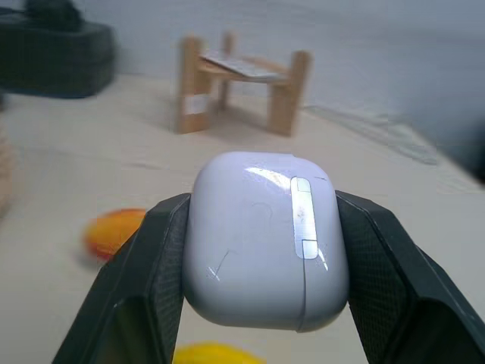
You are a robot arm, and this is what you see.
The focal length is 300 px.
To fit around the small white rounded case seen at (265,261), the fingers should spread 4.3 cm.
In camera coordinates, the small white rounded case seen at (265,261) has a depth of 7.6 cm.
